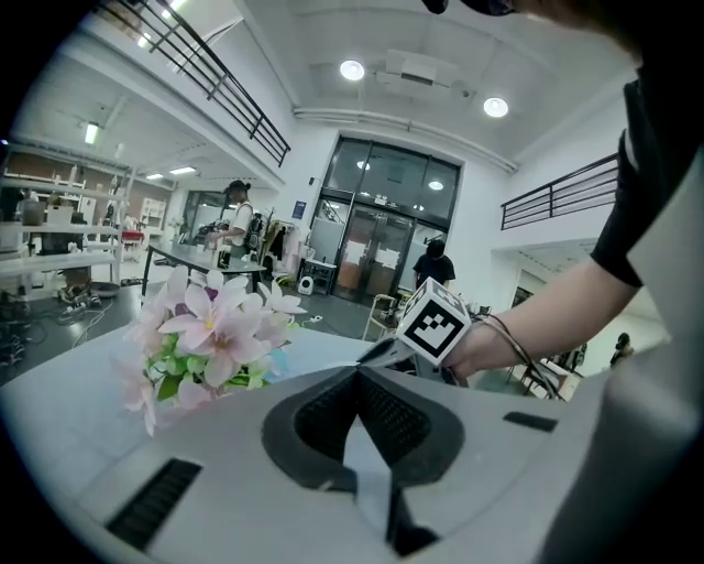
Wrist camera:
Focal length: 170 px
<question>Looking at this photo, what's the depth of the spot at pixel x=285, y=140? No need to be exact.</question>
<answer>roughly 352 centimeters</answer>
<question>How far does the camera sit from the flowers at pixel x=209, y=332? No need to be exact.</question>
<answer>roughly 10 centimeters</answer>
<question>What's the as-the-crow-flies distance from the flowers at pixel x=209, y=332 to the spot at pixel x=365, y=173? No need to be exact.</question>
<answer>roughly 498 centimeters</answer>
